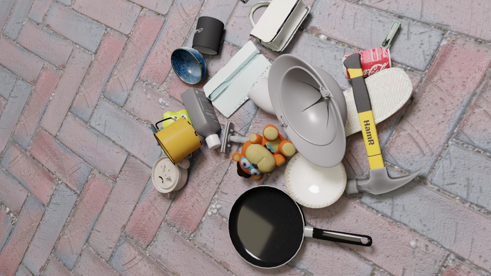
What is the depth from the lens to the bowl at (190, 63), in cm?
103.4
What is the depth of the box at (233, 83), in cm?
98.9
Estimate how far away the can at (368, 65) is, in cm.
84.2
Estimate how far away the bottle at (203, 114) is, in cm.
98.8
